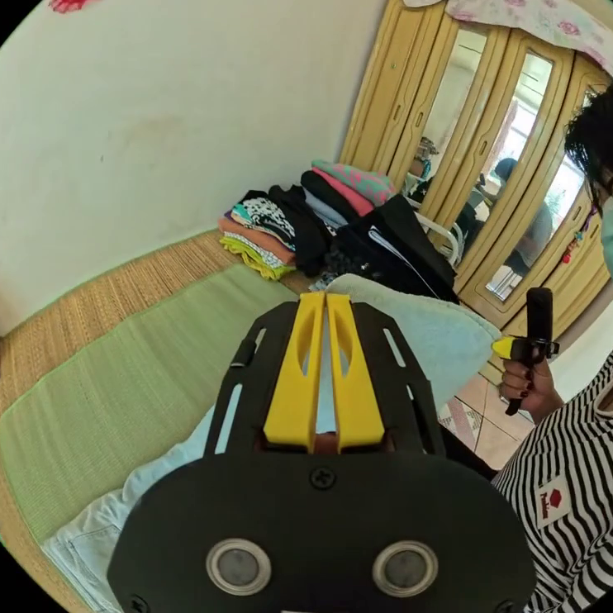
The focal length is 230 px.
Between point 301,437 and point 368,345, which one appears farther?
point 368,345

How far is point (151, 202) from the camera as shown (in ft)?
2.156

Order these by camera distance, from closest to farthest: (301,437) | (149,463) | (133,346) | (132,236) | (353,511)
(353,511) < (301,437) < (149,463) < (133,346) < (132,236)

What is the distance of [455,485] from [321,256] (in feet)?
2.165

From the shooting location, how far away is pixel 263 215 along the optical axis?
27.25 inches

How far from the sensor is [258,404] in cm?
7.1

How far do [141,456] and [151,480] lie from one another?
0.056 metres

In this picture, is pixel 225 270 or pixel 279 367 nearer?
pixel 279 367

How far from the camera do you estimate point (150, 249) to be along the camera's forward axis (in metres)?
0.764

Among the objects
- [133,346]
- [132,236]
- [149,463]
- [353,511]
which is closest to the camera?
[353,511]

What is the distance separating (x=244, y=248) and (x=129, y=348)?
0.469 metres

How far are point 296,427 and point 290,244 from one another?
0.650 metres

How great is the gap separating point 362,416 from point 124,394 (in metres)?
0.591

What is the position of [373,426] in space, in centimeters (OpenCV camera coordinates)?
(2.0, 3.6, 6.3)

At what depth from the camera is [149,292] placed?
0.623 meters

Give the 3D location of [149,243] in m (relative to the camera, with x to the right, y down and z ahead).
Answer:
(-0.591, -0.232, 0.749)

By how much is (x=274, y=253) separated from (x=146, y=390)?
1.699 ft

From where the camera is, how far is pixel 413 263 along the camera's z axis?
47.6 centimetres

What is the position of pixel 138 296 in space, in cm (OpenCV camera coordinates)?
(-50.8, -3.0, 60.2)

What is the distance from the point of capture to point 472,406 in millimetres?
986

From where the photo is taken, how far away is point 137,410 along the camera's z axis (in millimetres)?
412

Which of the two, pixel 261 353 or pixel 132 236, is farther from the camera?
pixel 132 236

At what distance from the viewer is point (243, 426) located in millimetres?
65
